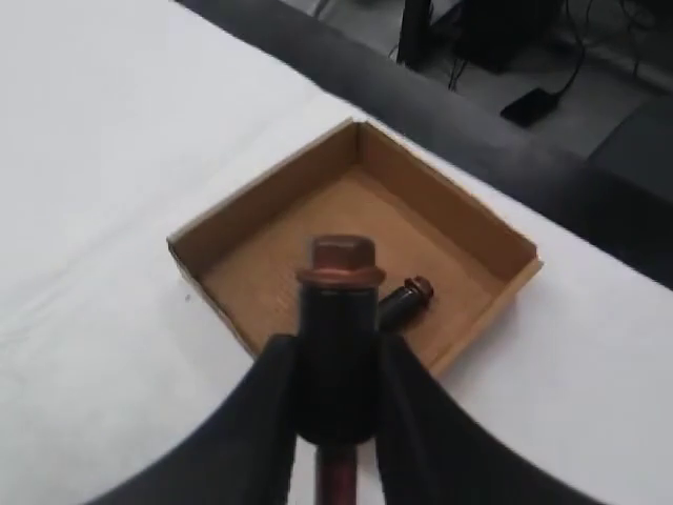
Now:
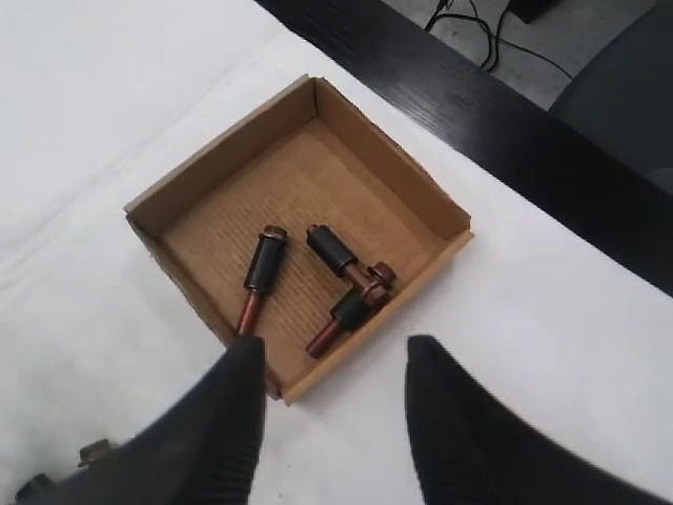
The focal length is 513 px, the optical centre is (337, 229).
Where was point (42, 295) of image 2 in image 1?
[64, 345]
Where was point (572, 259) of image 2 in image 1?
[641, 298]
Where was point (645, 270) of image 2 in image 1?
out of view
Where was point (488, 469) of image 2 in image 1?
on the gripper
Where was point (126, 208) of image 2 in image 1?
[169, 240]
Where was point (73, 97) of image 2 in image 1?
[109, 149]
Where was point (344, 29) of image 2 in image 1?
[377, 90]
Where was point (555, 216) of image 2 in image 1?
[614, 255]
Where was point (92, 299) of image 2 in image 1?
[120, 348]
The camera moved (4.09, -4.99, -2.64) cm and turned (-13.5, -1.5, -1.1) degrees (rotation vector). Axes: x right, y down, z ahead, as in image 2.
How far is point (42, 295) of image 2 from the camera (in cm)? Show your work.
Match in image 1: (64, 345)
Lens distortion: small
With the camera's turn undone = (64, 345) rotated by (13.5, 1.5, 1.1) degrees = (86, 217)
Shift in y = 217 - 295 = -78 px
Pixels from centre = 217 - 229 = -12 px
Depth = (focal length · move down - pixels from centre · move ahead) / shift = (513 · (-4.99) - (-12) · (-2.64)) / (-78) = (-2559.87 - 31.68) / (-78) = -2591.55 / (-78) = 33.2 cm
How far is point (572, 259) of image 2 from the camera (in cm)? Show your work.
Match in image 1: (641, 298)
Lens distortion: small
With the camera's turn undone = (641, 298) rotated by (13.5, 1.5, 1.1) degrees = (658, 183)
Shift in x = 658 - 572 = 86 px
Pixels from centre = 658 - 337 = 321 px
Depth = (focal length · move right - pixels from centre · move ahead) / shift = (513 · 4.09 - 321 · (-2.64)) / 86 = (2098.17 - (-847.44)) / 86 = 2945.61 / 86 = 34.3 cm
